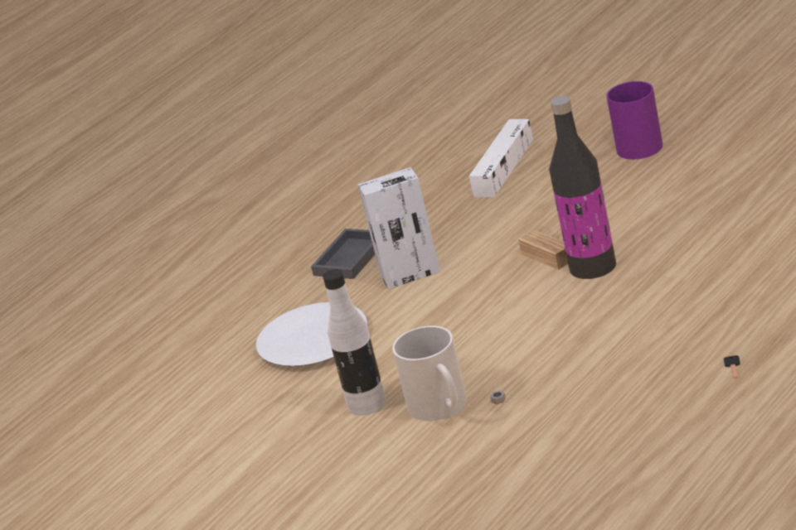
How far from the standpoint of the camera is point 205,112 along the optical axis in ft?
14.32

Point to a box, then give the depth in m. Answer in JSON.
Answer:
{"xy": [501, 158], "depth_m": 3.837}

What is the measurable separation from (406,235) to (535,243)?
0.21 m

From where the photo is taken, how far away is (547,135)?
3970mm

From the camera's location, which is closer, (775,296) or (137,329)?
(775,296)

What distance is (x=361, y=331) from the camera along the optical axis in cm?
325.2

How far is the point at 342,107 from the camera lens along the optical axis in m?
4.25

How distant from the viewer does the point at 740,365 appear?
126.62 inches

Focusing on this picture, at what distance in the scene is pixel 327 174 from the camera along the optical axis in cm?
402.2

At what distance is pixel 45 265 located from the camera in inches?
155.48

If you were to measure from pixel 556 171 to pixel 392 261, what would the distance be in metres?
0.33

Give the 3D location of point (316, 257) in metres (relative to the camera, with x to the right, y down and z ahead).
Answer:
(-0.139, -0.012, 3.762)

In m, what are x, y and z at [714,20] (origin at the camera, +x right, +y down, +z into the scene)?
(0.604, -0.468, 4.235)

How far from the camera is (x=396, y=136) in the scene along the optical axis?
4.10 metres

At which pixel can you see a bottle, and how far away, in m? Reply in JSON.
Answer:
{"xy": [580, 199], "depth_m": 3.440}

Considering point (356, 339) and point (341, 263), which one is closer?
point (356, 339)

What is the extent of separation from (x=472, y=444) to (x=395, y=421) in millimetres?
147

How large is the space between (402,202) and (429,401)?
0.43 m
